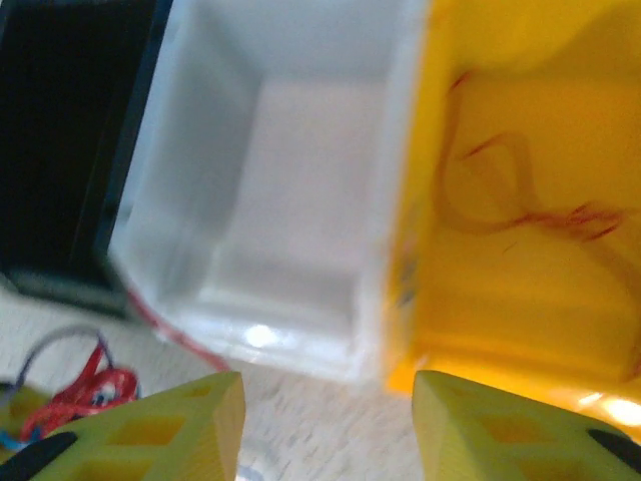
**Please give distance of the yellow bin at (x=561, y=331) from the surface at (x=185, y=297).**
7.3 in

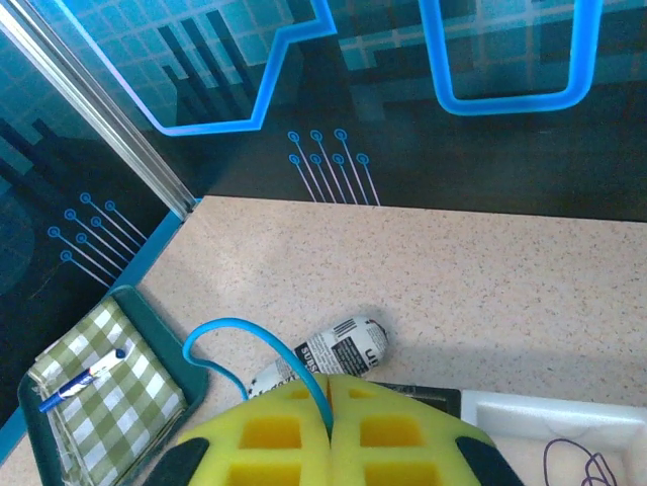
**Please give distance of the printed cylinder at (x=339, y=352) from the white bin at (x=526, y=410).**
7.1 in

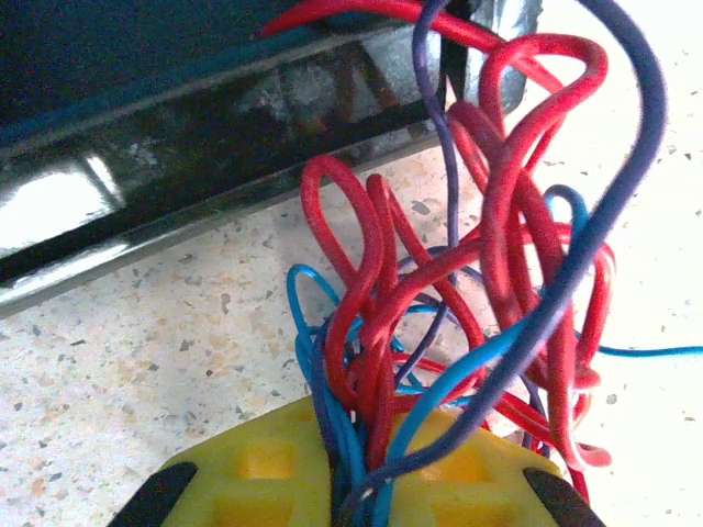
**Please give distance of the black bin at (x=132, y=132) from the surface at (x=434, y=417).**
2.7 in

